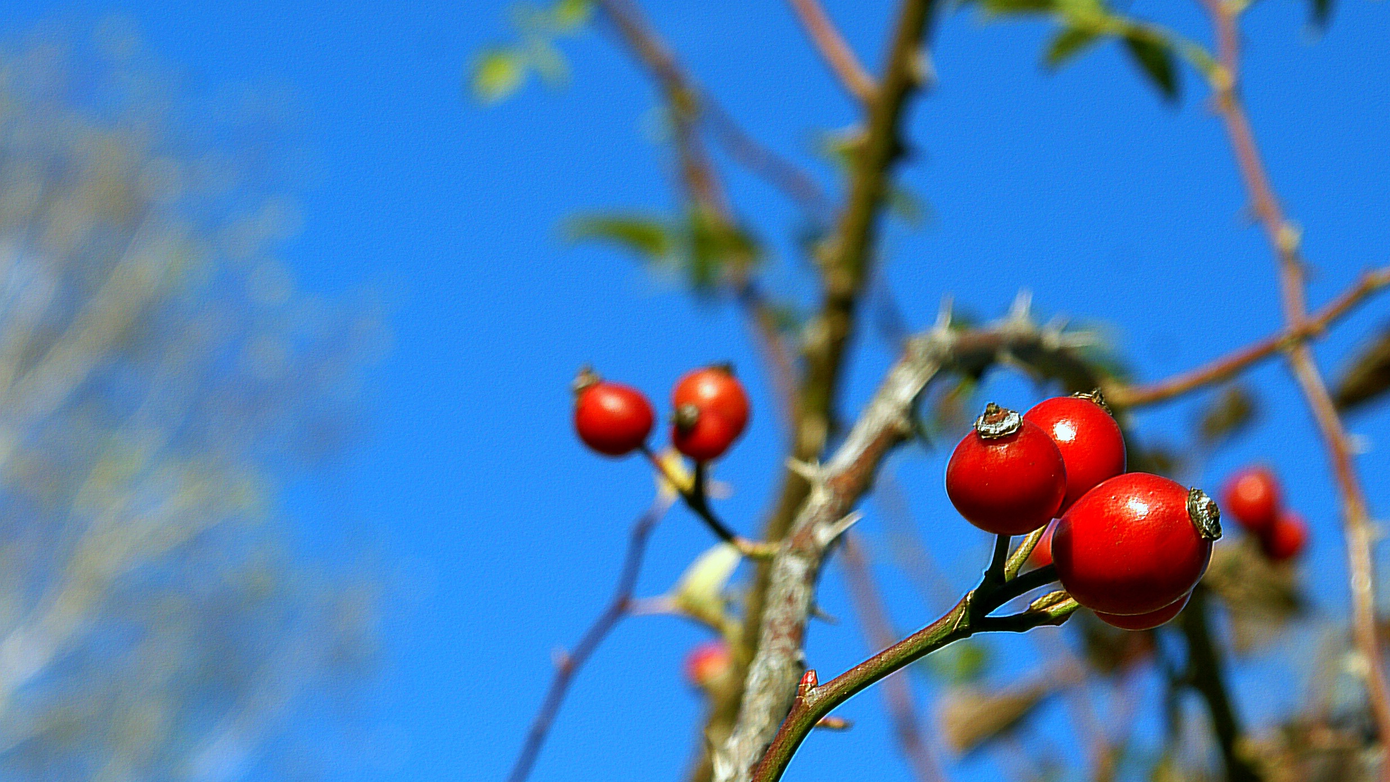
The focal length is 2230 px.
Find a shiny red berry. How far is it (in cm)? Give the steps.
Location: (1134, 544)
Endpoints: (1059, 572), (1218, 513)
Size in pixels = √((1218 - 1059)² + (572 - 513)²) = 170 px
Real size ≈ 1.7 cm
Distance from the camera = focal length × real size / size in pixels = 2230 × 1.7 / 170 = 22.3 cm
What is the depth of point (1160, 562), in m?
0.220
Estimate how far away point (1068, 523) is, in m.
0.225
